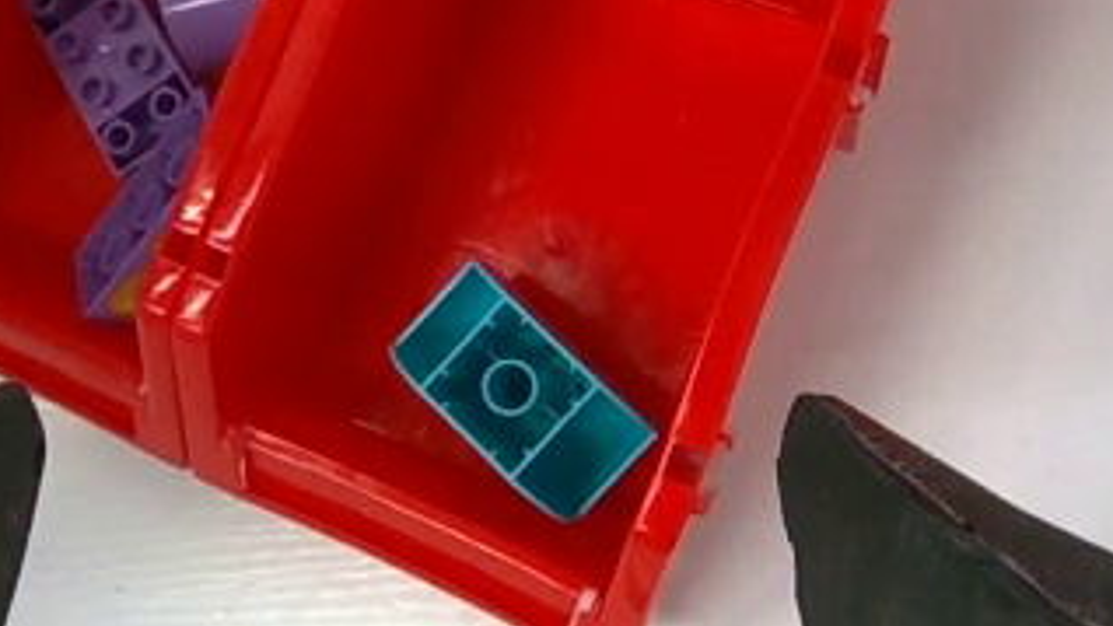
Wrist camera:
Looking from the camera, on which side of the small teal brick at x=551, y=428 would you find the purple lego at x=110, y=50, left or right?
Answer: Left
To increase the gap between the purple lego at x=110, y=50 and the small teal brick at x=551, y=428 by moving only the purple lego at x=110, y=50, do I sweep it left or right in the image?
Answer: Left
